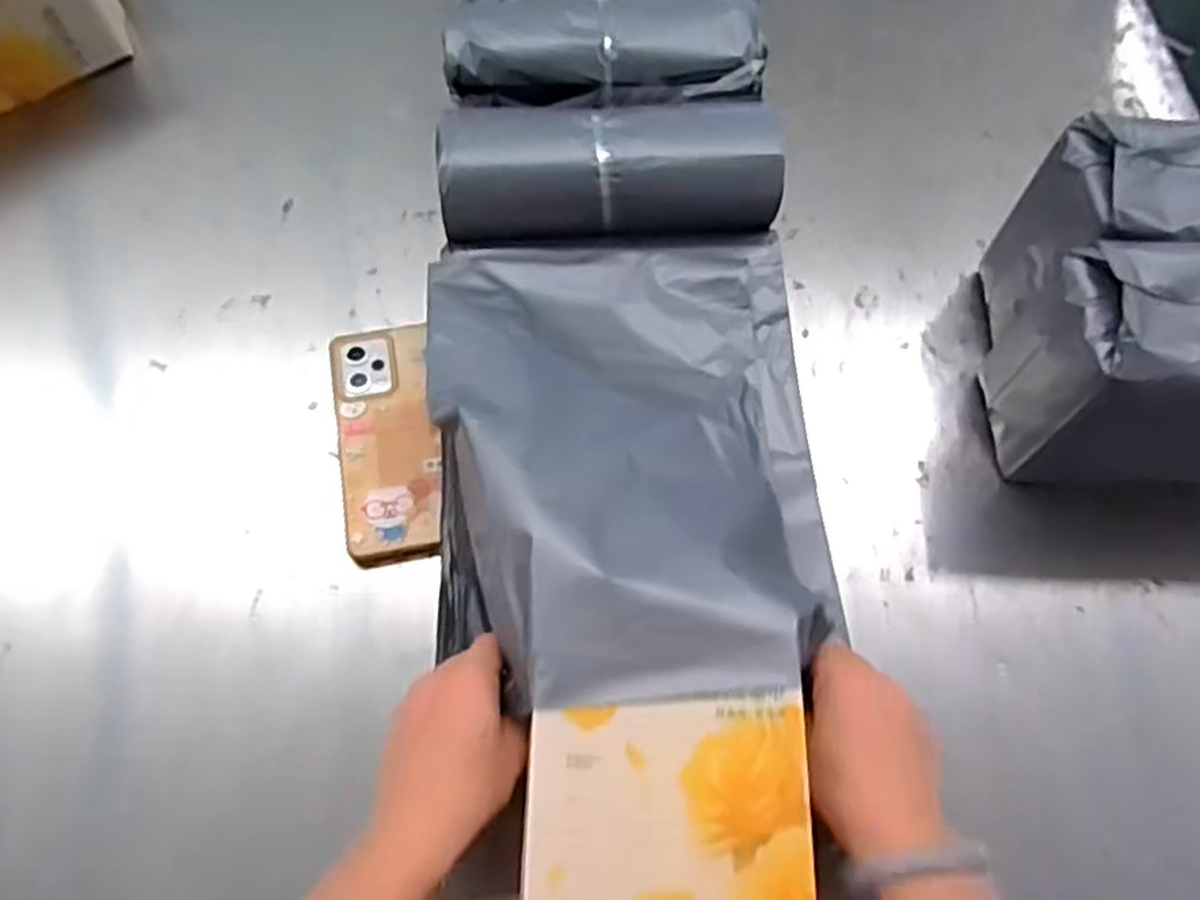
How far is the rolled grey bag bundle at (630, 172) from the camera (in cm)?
61.1
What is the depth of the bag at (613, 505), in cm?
49.6
